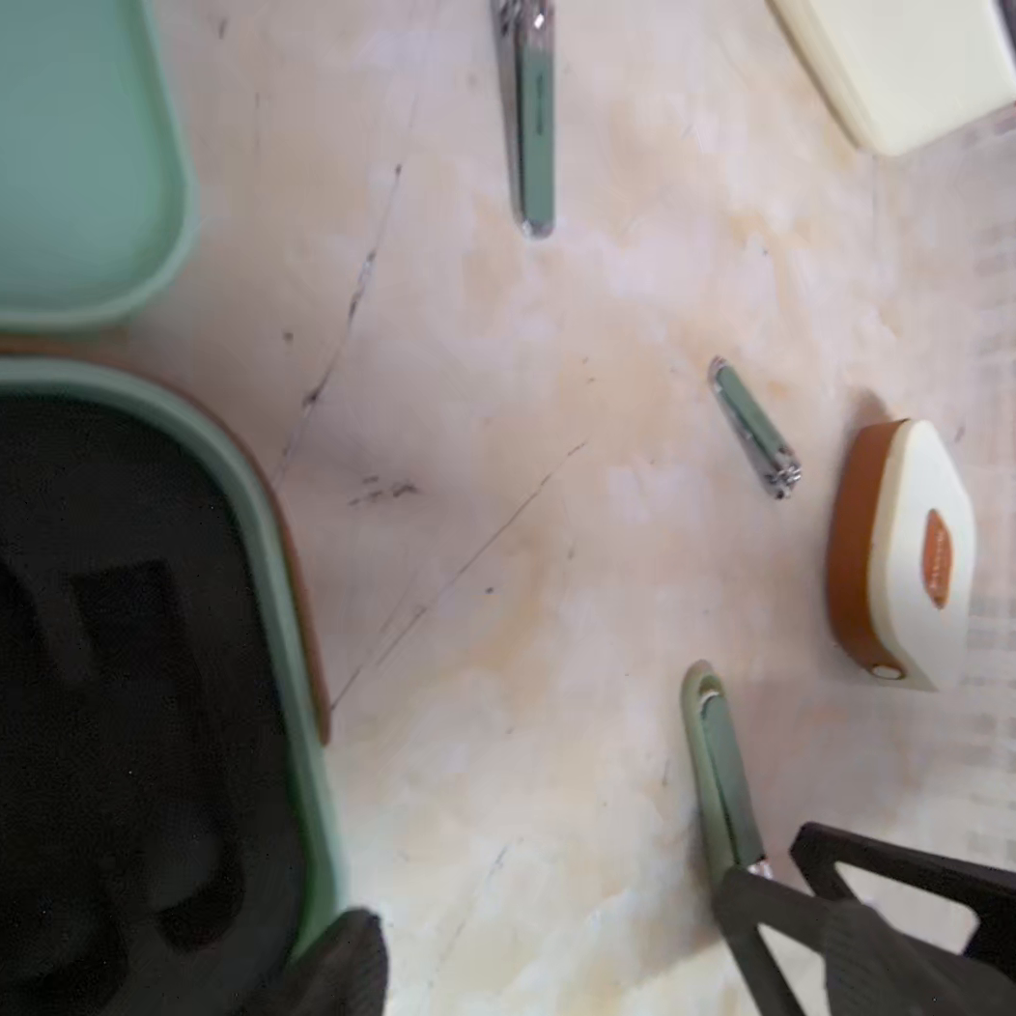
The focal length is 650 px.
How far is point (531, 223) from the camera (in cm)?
16.5
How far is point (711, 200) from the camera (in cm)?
22.5
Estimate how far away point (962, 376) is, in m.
0.433
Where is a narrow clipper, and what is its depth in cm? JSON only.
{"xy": [771, 456], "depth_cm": 24.1}
